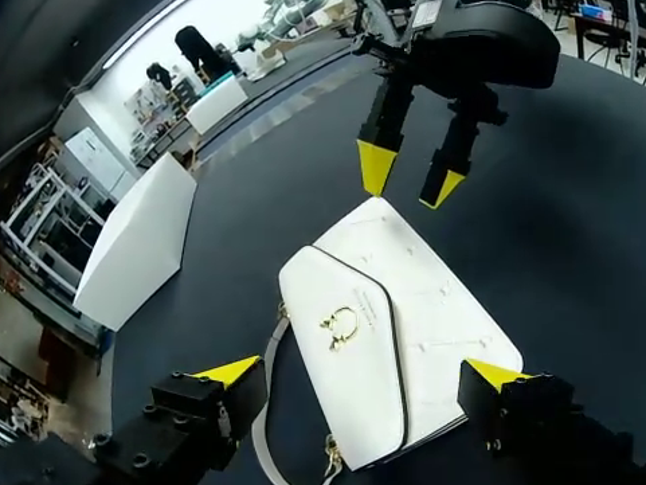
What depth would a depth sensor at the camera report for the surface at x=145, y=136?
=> about 455.0 centimetres
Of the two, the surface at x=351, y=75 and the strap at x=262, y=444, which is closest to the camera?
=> the strap at x=262, y=444
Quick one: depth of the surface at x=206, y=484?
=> about 22.1 centimetres
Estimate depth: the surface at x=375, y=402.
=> about 15.9 centimetres
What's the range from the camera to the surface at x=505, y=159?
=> about 29.5 centimetres
